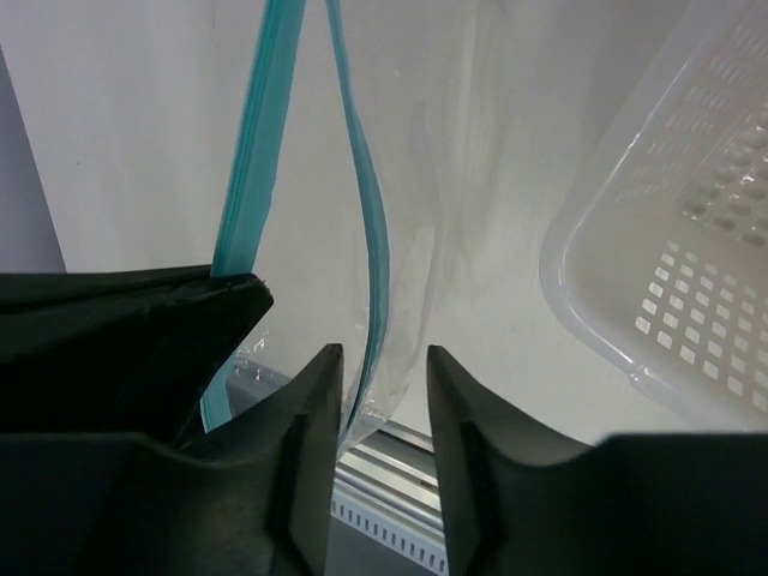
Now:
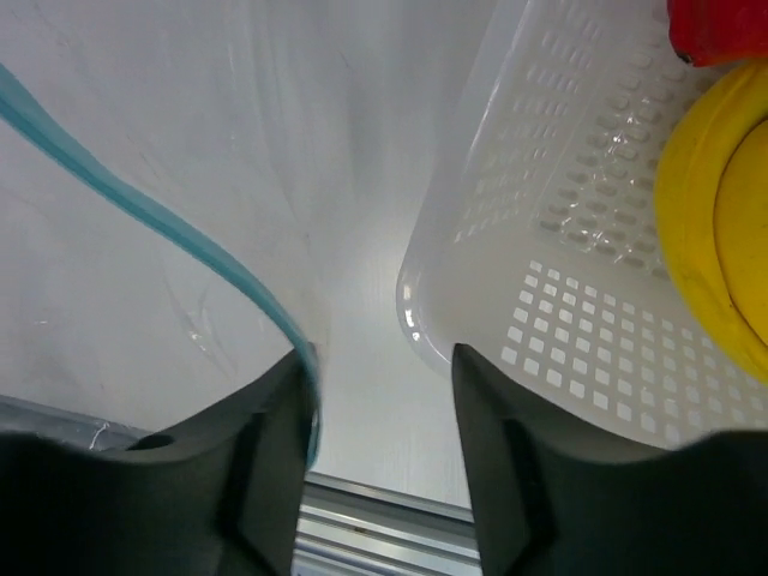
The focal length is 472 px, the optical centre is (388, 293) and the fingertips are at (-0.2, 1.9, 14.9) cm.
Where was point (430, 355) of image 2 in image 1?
[567, 316]
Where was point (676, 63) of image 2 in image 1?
out of view
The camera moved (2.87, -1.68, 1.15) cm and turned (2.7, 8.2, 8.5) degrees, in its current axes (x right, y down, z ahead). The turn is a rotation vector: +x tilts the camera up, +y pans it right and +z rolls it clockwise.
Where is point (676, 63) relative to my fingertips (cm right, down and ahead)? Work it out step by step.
Match in image 1: out of view, so can't triangulate
Estimated depth ≈ 20.6 cm
Right of the camera ≈ 12.7 cm
Down from the camera ≈ -10.2 cm
Offset = (right, down, depth) − fingertips = (12.7, -10.2, 20.6) − (-0.2, 1.9, 14.9) = (12.9, -12.1, 5.7) cm
If I closed now, would that point be between the fingertips? no
